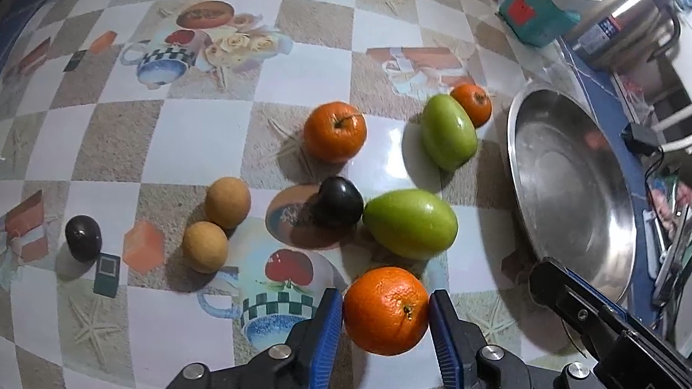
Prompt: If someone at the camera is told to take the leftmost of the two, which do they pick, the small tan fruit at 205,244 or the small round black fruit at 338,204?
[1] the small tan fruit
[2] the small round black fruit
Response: [1] the small tan fruit

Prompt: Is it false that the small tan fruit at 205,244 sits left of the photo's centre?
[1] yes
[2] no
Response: [2] no

